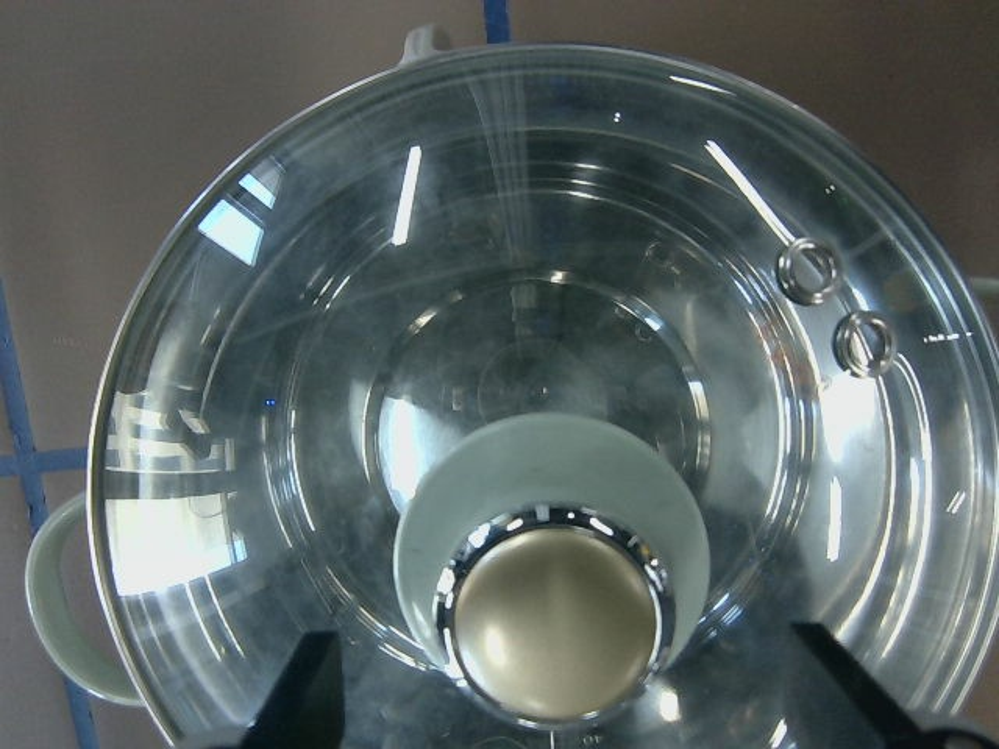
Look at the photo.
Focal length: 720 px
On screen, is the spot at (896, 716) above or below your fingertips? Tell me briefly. The spot at (896, 716) appears below the fingertips in the picture.
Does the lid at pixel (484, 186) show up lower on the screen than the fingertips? No.
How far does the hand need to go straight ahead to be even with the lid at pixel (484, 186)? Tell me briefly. Around 7.3 cm forward.
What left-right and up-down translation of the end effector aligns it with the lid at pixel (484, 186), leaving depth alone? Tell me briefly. About 1.8 cm to the left and 11.1 cm up.
